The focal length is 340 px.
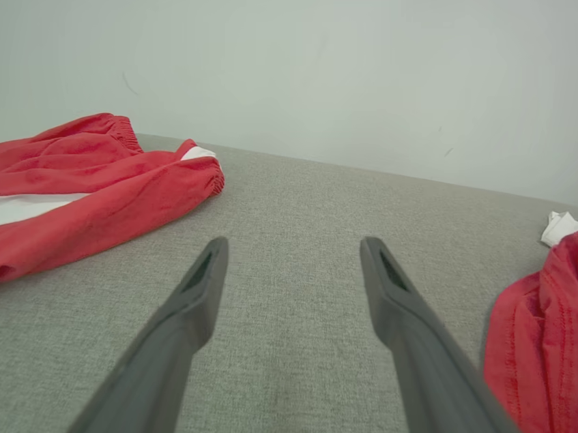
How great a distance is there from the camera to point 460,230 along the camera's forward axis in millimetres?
315

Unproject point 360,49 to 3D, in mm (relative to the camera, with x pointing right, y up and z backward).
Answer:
(111, 261, -516)

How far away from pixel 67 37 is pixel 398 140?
56.4cm

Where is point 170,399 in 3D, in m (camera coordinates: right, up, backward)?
(-0.024, -0.037, -0.067)

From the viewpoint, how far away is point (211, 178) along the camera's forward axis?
0.886 ft

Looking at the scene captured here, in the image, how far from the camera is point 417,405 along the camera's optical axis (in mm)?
63

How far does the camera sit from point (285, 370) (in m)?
0.173

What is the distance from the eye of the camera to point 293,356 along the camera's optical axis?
17.9 cm

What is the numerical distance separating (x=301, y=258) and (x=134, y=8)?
486mm

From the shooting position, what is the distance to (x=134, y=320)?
18.3 centimetres

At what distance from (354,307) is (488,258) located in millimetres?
147

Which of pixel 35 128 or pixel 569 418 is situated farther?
pixel 35 128

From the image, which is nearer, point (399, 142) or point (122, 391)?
point (122, 391)

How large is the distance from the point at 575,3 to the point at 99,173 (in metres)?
0.685

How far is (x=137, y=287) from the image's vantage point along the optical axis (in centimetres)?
20.1

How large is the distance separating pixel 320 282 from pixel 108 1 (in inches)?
20.99

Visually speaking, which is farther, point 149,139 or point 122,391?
point 149,139

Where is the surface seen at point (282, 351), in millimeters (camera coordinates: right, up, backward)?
(-4, -73, -180)

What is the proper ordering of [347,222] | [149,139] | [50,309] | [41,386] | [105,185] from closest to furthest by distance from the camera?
1. [41,386]
2. [50,309]
3. [105,185]
4. [347,222]
5. [149,139]

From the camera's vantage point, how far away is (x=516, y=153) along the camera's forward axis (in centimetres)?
60.0

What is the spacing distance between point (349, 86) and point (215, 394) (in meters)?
0.504

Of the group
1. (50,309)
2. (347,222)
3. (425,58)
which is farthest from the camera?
(425,58)

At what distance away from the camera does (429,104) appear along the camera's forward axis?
1.831 feet
